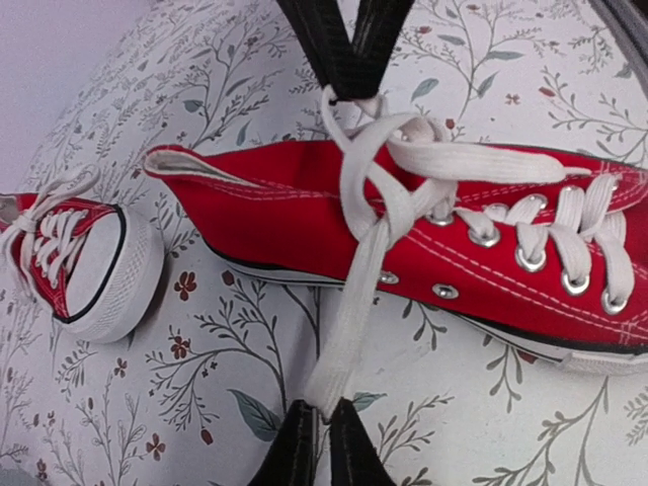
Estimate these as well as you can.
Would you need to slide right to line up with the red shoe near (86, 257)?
No.
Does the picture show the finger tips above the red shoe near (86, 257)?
No.
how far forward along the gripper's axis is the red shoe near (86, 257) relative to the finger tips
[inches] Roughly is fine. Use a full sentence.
The forward offset of the red shoe near (86, 257) from the gripper's fingertips along the gripper's axis is 3 in.
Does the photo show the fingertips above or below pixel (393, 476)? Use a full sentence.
In the photo, the fingertips are above pixel (393, 476).
